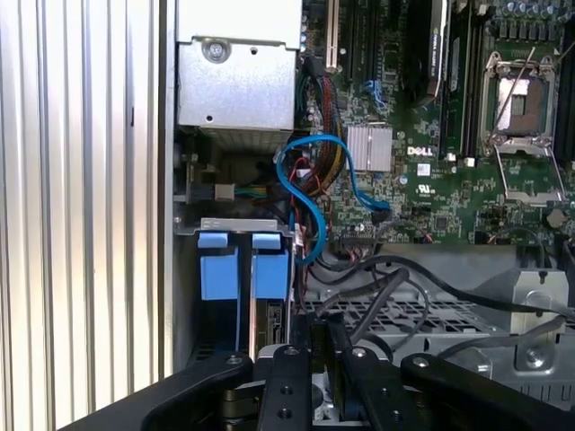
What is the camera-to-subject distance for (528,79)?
0.358 metres

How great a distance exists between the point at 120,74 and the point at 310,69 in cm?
19.0

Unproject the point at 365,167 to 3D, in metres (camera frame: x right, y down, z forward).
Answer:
(0.076, -0.051, 0.345)

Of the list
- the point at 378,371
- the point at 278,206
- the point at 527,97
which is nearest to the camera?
the point at 378,371

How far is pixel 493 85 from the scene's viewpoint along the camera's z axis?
1.167ft

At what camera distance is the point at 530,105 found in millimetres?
361

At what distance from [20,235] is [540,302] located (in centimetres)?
47.1

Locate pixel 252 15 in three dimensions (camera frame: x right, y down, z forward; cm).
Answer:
(-1.9, -10.9, 18.8)

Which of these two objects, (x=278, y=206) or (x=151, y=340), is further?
(x=151, y=340)

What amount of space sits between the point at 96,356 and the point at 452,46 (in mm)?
461

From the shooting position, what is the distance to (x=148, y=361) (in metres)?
0.361

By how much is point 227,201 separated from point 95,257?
0.176 m

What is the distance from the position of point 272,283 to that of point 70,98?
0.280 metres

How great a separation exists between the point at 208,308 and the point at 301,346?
0.753 feet

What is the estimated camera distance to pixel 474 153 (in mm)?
341

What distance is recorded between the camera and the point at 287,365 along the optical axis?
10.0 centimetres

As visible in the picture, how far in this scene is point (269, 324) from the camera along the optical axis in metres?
0.219

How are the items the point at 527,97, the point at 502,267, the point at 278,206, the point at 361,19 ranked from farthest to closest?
the point at 502,267
the point at 527,97
the point at 361,19
the point at 278,206

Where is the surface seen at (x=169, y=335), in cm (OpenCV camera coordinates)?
(-6.6, 6.4, 19.8)

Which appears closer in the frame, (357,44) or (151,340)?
(357,44)

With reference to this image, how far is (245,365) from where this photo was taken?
10.4 cm

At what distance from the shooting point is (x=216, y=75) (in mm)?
190

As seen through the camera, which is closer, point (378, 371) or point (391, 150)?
point (378, 371)
